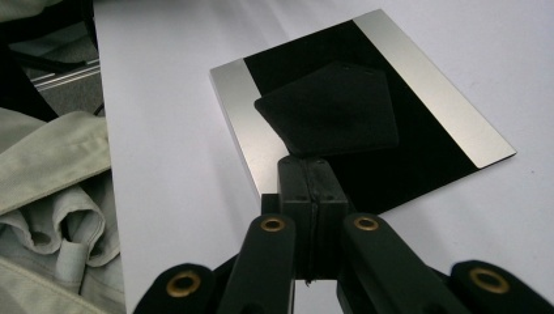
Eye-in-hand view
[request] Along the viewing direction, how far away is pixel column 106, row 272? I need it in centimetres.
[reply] Approximately 22.1 cm
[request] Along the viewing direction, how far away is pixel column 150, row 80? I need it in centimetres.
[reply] Approximately 23.7 cm
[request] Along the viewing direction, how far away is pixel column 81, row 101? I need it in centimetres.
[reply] Approximately 121.4 cm
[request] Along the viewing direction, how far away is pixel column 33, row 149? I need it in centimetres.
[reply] Approximately 22.0 cm
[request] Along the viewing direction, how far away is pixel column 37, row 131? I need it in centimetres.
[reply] Approximately 23.7 cm
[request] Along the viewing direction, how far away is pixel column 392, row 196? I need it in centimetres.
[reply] Approximately 17.5 cm
